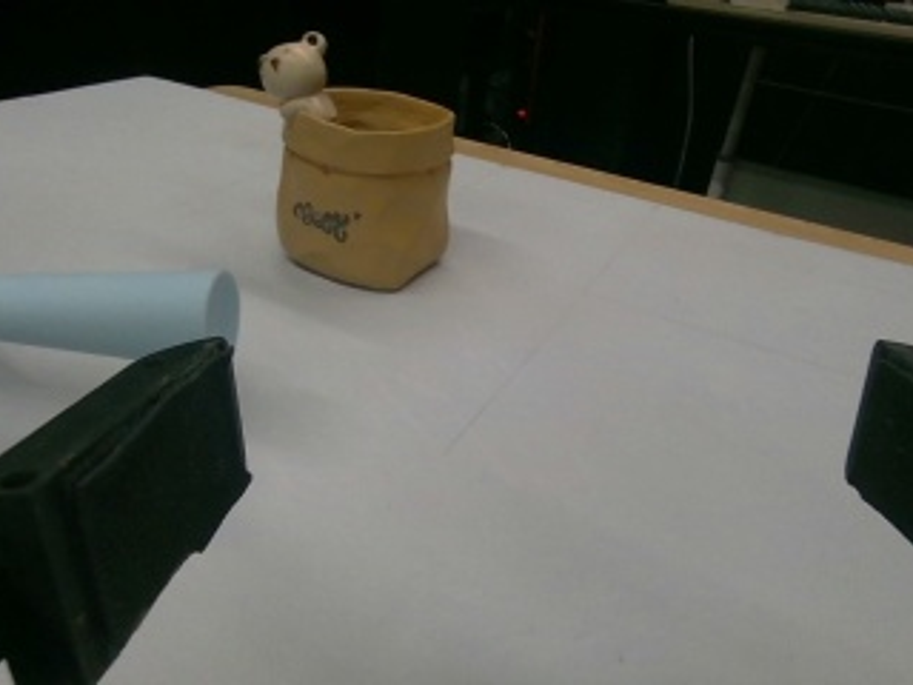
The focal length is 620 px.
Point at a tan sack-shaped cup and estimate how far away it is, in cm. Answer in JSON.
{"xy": [360, 209], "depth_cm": 27.2}
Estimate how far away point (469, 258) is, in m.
0.335
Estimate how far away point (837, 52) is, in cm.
100.6
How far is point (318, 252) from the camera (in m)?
0.291
